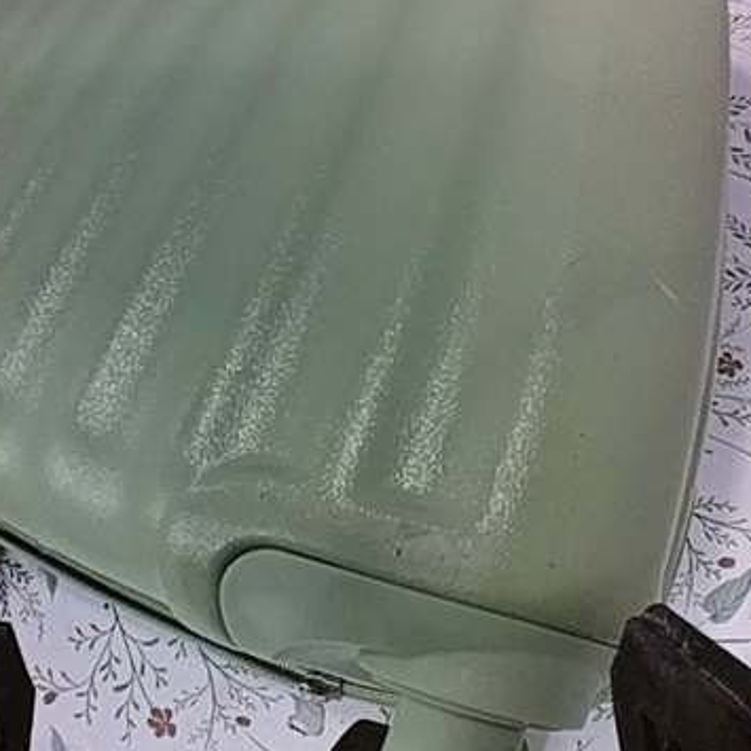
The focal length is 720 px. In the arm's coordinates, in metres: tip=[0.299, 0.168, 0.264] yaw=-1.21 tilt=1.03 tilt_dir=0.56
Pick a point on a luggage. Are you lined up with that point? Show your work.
Luggage: at (309, 193)
Where the gripper would land if lowered straight down: (363, 668)
Error right in the picture ≈ -0.005 m
Error up in the picture ≈ 0.097 m
Picture right, in the arm's axes = (cos(yaw), sin(yaw)) = (cos(-1.21), sin(-1.21)) = (0.353, -0.936)
Picture up, in the arm's axes = (-sin(yaw), cos(yaw)) = (0.936, 0.353)
Move = error right · picture right + error up · picture up = -0.005 · (0.353, -0.936) + 0.097 · (0.936, 0.353) = (0.089, 0.039) m
New position = tip + move = (0.299, 0.168) + (0.089, 0.039) = (0.388, 0.207) m
Distance to move = √(0.089² + 0.039²) = 0.097 m
Lined up (within 0.02 m)? 0.097 ≥ 0.02, so no
